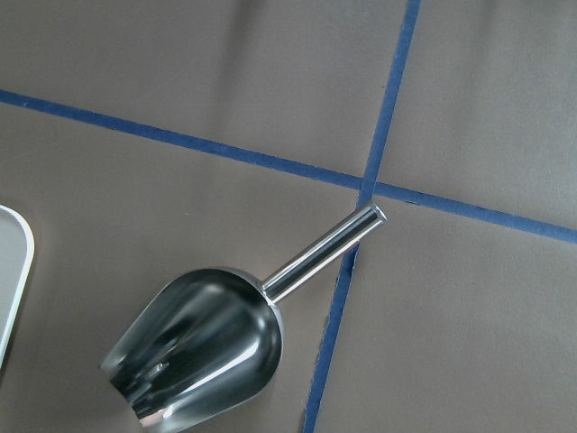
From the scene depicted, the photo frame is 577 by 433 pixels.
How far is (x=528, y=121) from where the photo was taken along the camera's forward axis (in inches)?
12.81

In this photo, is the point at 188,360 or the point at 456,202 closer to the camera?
the point at 188,360

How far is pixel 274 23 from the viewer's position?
33.8 centimetres

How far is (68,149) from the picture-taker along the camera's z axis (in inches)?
13.31

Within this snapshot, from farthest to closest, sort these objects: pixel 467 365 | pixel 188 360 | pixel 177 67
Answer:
pixel 177 67 → pixel 467 365 → pixel 188 360

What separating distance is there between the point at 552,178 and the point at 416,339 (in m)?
0.164

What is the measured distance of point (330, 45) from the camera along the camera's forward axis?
335mm

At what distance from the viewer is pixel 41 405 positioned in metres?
0.326

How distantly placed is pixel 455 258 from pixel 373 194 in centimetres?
8.0

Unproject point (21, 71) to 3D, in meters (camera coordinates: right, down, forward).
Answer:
(-0.222, -0.119, 0.344)

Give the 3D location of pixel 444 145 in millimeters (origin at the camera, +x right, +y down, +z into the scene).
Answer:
(121, -54, 327)

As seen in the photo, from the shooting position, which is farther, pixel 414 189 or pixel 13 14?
pixel 13 14

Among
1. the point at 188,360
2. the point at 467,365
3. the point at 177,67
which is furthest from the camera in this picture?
the point at 177,67

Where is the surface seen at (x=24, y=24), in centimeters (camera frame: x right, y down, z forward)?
(-22.1, -15.9, 34.6)

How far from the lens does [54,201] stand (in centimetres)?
33.6

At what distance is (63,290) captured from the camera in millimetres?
331

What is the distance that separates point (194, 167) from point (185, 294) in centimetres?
10.3

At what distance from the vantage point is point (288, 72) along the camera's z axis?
1.100ft

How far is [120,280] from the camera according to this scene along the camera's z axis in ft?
1.083

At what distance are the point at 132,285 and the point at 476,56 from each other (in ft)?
1.073

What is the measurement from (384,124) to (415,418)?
226mm

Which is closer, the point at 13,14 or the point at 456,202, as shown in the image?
the point at 456,202

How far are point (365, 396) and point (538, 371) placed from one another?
5.20 inches
